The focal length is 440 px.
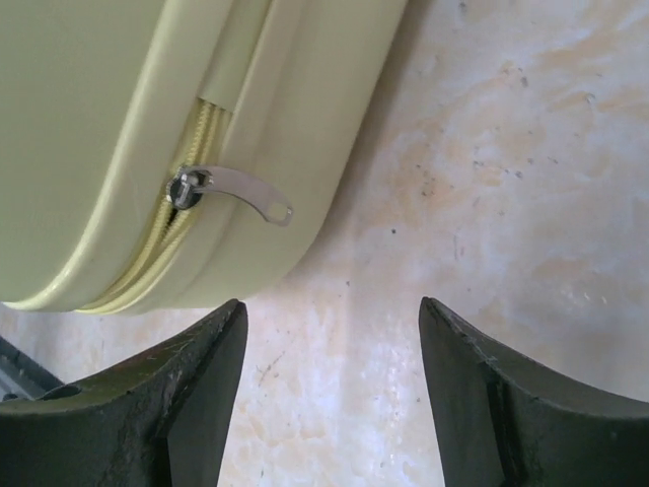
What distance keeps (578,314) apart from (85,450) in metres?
0.172

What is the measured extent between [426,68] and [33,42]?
17.1 cm

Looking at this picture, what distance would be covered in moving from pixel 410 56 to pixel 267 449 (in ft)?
0.807

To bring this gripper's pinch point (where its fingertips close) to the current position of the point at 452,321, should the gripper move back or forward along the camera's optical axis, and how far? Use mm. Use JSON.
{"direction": "back", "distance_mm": 33}

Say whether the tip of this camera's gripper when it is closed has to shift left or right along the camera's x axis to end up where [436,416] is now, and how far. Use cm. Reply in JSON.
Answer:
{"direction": "right", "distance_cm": 2.9}

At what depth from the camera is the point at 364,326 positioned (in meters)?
0.234

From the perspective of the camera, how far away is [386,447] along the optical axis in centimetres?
21.7

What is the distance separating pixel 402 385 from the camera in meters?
0.216

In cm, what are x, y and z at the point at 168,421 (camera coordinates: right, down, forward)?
(-2.9, 3.3, 8.3)

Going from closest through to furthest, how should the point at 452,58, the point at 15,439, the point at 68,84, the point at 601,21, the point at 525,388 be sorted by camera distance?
the point at 15,439 → the point at 525,388 → the point at 68,84 → the point at 601,21 → the point at 452,58

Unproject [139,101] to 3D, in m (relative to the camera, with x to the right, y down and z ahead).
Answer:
(-0.064, -0.049, 0.156)

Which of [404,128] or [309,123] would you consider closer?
[309,123]

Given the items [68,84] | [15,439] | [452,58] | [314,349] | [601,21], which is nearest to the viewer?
[15,439]

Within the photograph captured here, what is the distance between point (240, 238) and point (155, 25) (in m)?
0.092

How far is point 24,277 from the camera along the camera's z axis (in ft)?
0.557

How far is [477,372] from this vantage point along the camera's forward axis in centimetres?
8.8

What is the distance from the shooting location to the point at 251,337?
29.3 cm

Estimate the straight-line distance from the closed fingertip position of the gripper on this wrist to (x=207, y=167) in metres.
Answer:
0.070

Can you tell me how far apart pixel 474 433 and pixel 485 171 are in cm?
14.0

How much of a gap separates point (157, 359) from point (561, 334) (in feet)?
0.500

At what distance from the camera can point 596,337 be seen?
163 mm

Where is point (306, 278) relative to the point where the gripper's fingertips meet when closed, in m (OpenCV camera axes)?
(-0.013, 0.000, 0.118)

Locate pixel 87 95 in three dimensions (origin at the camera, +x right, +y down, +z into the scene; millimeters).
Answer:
(-80, -50, 151)

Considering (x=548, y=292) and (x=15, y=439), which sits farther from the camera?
(x=548, y=292)

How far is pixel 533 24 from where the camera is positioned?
0.192 metres

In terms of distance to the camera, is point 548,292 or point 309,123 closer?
point 548,292

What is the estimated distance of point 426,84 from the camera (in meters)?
0.226
